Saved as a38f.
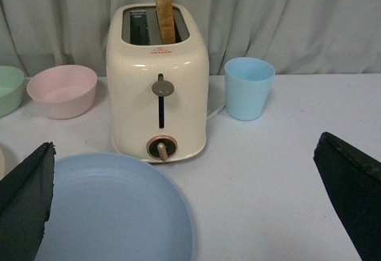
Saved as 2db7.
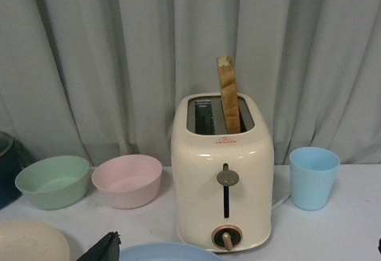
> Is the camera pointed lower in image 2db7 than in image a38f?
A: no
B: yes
A
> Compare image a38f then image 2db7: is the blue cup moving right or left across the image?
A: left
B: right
B
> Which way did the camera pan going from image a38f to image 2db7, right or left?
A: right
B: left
B
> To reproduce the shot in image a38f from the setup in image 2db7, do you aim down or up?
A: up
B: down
B
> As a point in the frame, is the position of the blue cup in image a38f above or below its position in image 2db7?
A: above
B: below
A
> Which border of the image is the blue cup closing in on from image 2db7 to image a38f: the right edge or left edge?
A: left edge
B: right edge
A
